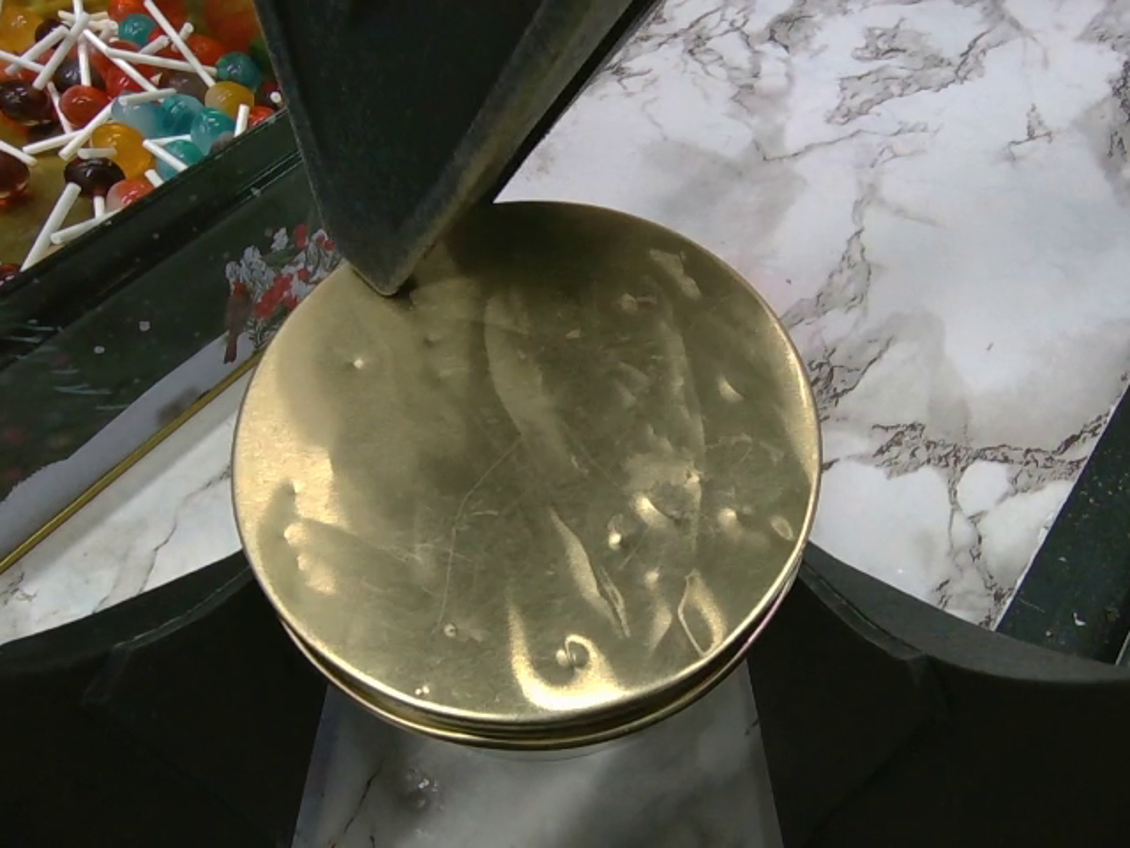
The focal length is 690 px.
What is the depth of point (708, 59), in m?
0.252
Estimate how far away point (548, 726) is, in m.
0.079
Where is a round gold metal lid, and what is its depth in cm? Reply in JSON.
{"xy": [527, 476], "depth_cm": 9.2}
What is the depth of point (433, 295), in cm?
10.6
